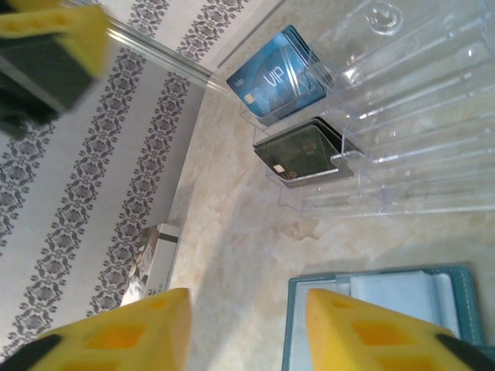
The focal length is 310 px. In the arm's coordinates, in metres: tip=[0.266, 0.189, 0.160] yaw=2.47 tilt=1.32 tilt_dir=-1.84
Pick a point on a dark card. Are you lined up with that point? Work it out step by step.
Dark card: at (302, 154)
Spot straight below the gripper: (487, 349)
Error right in the image ≈ -0.054 m
Error up in the image ≈ 0.153 m
Image right, in the arm's axes = (cos(yaw), sin(yaw)) = (cos(2.47), sin(2.47)) = (-0.783, 0.622)
Image up, in the arm's axes = (-sin(yaw), cos(yaw)) = (-0.622, -0.783)
Move = error right * image right + error up * image up = -0.054 * (-0.783, 0.622) + 0.153 * (-0.622, -0.783) = (-0.053, -0.153) m
New position = tip + move = (0.266, 0.189) + (-0.053, -0.153) = (0.213, 0.036) m
Distance to move = sqrt((-0.053)^2 + (-0.153)^2) = 0.162 m
Lined up (within 0.02 m)? 0.162 >= 0.02, so no
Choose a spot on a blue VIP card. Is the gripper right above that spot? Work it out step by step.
Blue VIP card: at (278, 77)
Spot straight below the gripper: (487, 349)
Error right in the image ≈ -0.024 m
Error up in the image ≈ 0.193 m
Image right, in the arm's axes = (cos(yaw), sin(yaw)) = (cos(2.47), sin(2.47)) = (-0.783, 0.622)
Image up, in the arm's axes = (-sin(yaw), cos(yaw)) = (-0.622, -0.783)
Move = error right * image right + error up * image up = -0.024 * (-0.783, 0.622) + 0.193 * (-0.622, -0.783) = (-0.101, -0.166) m
New position = tip + move = (0.266, 0.189) + (-0.101, -0.166) = (0.165, 0.023) m
Distance to move = sqrt((-0.101)^2 + (-0.166)^2) = 0.194 m
Lined up (within 0.02 m)? 0.194 >= 0.02, so no
